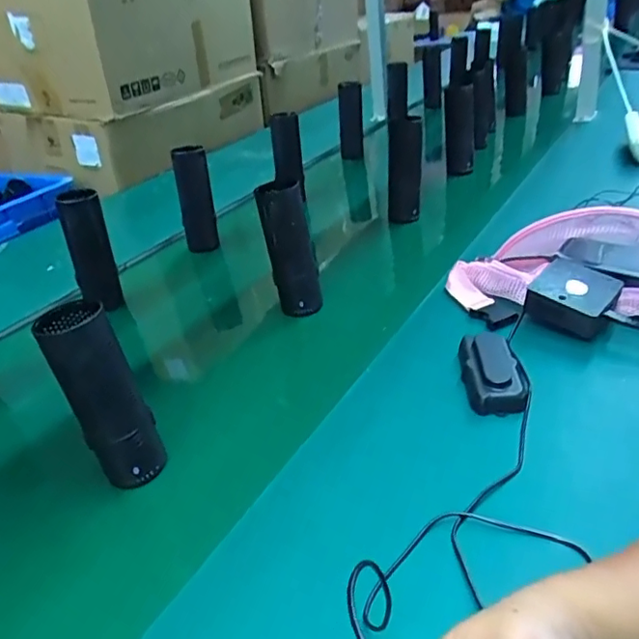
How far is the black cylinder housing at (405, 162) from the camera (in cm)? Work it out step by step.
Endpoints: (406, 115), (406, 223)
Real span ~ 18.0 cm
Span in pixels = 223 - 115 = 108 px
Focal length ~ 560 px
Distance = focal length * real span / span in pixels = 560 * 18.0 / 108 = 93.3 cm
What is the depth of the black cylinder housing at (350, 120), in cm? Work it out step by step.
Endpoints: (349, 81), (352, 160)
Real span ~ 18.0 cm
Span in pixels = sqrt((352 - 349)**2 + (160 - 81)**2) = 79 px
Distance = focal length * real span / span in pixels = 560 * 18.0 / 79 = 127.6 cm
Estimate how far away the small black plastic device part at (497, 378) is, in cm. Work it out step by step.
Endpoints: (491, 332), (491, 415)
Real span ~ 8.1 cm
Span in pixels = 415 - 332 = 83 px
Distance = focal length * real span / span in pixels = 560 * 8.1 / 83 = 54.7 cm
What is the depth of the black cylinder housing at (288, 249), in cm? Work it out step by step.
Endpoints: (274, 181), (305, 316)
Real span ~ 17.2 cm
Span in pixels = sqrt((305 - 274)**2 + (316 - 181)**2) = 139 px
Distance = focal length * real span / span in pixels = 560 * 17.2 / 139 = 69.3 cm
